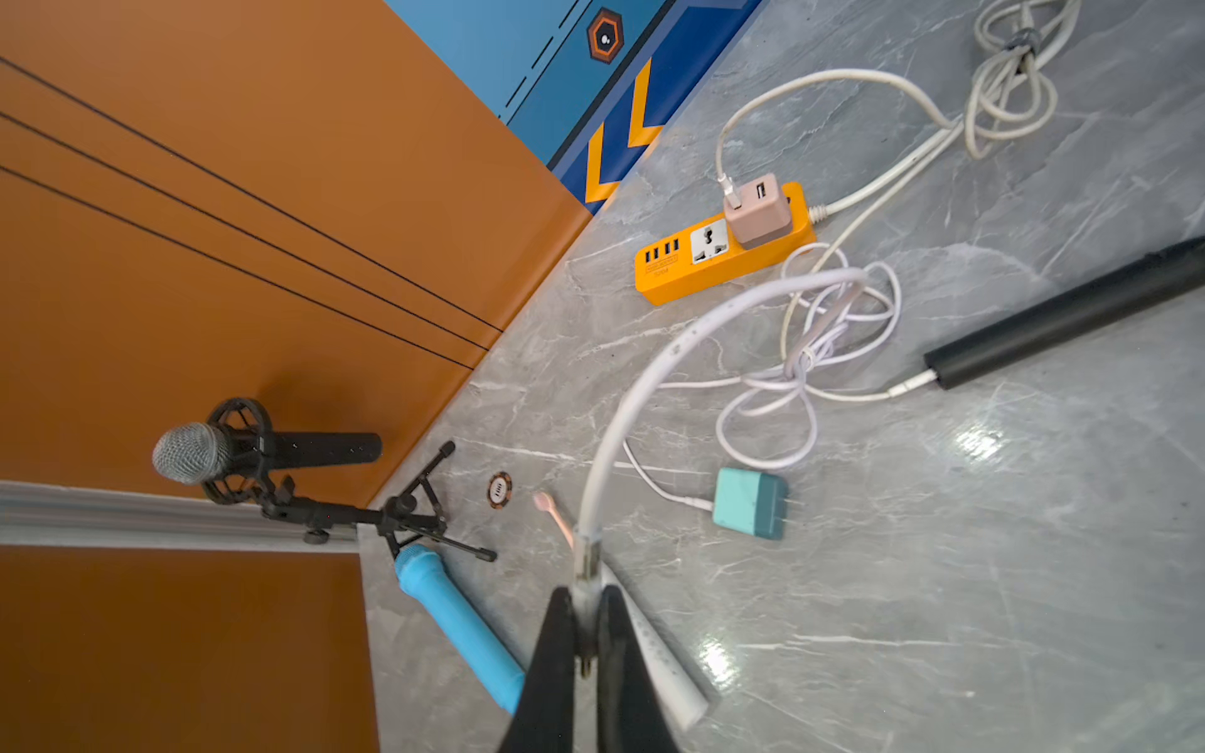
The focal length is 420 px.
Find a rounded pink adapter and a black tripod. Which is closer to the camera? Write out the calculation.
Rounded pink adapter: pixel (759, 211), depth: about 31.4 cm
Black tripod: pixel (404, 516), depth: about 47.0 cm
Comparison: 31.4 < 47.0
Answer: rounded pink adapter
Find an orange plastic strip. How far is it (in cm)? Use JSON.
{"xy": [658, 287], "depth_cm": 40.9}
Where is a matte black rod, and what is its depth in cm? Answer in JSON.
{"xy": [1069, 305], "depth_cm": 23.5}
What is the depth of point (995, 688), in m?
0.22
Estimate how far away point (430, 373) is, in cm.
60.7
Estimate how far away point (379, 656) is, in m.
0.55
